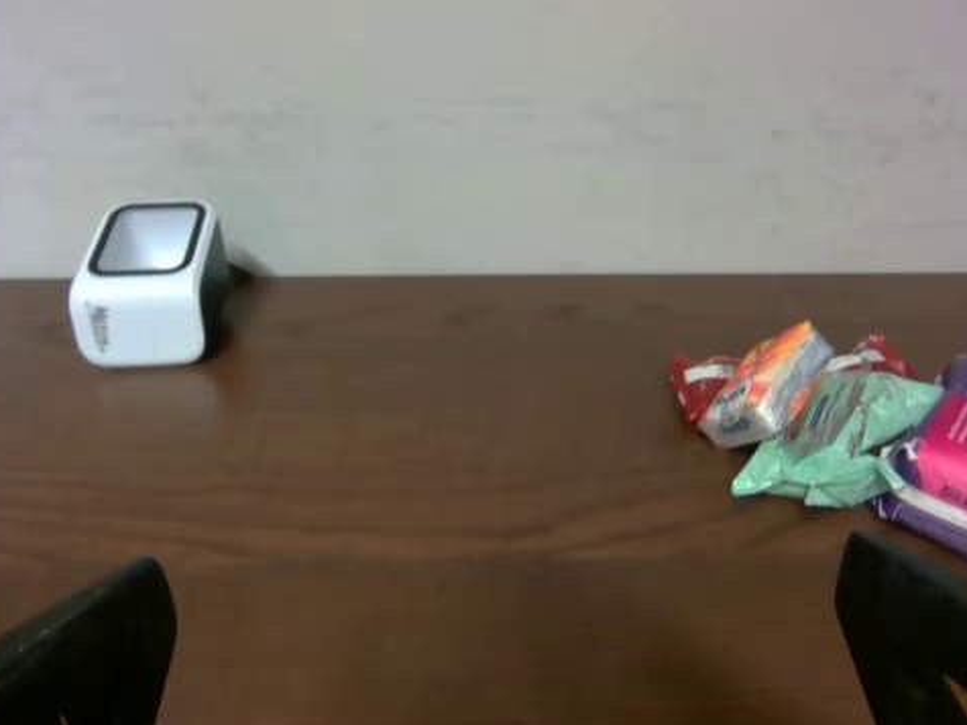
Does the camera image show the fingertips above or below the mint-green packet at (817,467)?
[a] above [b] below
[b]
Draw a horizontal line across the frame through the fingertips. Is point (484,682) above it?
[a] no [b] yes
[a]
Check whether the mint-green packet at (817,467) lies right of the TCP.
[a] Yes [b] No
[a]
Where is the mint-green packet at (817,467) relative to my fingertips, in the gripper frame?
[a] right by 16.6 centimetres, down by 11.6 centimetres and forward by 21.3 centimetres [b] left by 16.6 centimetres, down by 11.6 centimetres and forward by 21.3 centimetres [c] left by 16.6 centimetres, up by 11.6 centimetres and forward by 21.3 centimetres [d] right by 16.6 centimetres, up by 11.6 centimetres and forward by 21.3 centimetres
[a]
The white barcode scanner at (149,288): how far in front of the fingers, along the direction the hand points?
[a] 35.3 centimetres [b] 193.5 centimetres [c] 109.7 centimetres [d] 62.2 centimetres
[a]
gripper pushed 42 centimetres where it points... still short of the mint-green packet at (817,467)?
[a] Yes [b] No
[b]
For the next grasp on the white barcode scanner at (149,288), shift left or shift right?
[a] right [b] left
[b]
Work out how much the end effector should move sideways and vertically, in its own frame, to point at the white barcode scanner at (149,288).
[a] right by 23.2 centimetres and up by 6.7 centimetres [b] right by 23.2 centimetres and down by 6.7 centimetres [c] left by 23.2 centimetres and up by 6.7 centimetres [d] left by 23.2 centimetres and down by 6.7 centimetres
[d]
